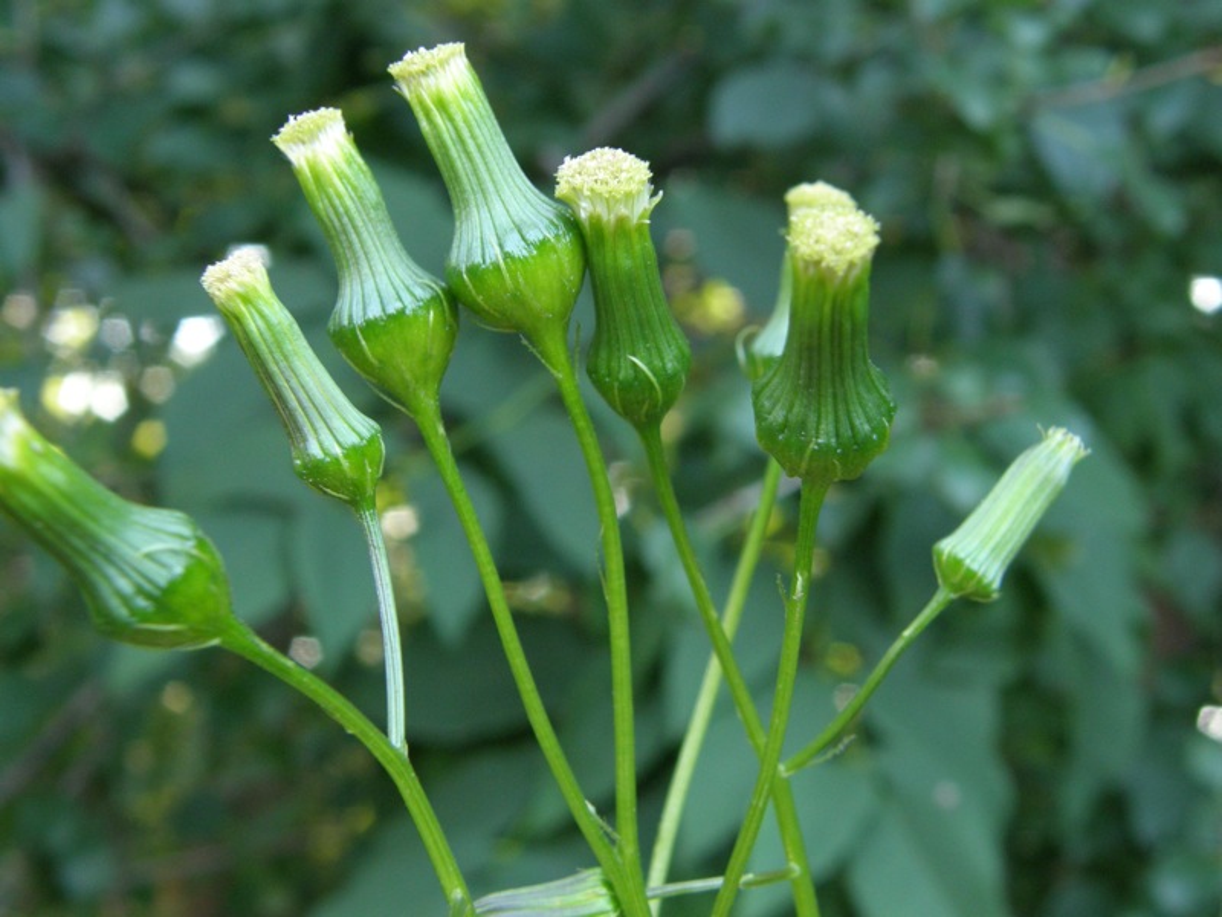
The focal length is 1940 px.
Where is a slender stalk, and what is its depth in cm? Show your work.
Location: (711, 685)
Edge pixels: (656, 911), (775, 462)
Span in pixels = √((775 − 656)² + (911 − 462)²) = 465 px
Real span ≈ 2.4 cm
Distance from the camera = focal length × real span / span in pixels = 1940 × 2.4 / 465 = 10.0 cm
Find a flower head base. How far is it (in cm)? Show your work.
Location: (494, 208)
Edge pixels: (423, 49), (558, 358)
Span in pixels = √((558 − 423)² + (358 − 49)²) = 337 px
Real span ≈ 1.6 cm
Distance from the camera = focal length × real span / span in pixels = 1940 × 1.6 / 337 = 9.2 cm
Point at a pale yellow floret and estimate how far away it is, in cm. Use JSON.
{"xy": [607, 185], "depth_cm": 8.8}
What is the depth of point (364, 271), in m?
0.091
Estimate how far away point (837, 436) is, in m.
0.087
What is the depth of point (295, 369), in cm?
8.9
